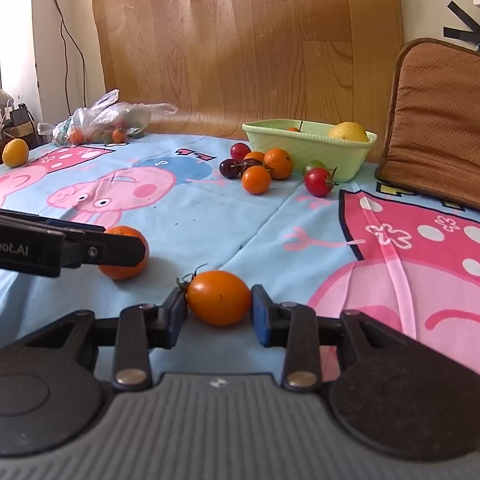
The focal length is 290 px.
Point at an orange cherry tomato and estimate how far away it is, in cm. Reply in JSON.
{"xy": [220, 297], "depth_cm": 13.1}
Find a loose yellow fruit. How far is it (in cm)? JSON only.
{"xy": [15, 152], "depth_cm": 48.4}
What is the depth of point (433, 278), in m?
0.160
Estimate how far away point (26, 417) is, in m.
0.036
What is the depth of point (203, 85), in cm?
56.9
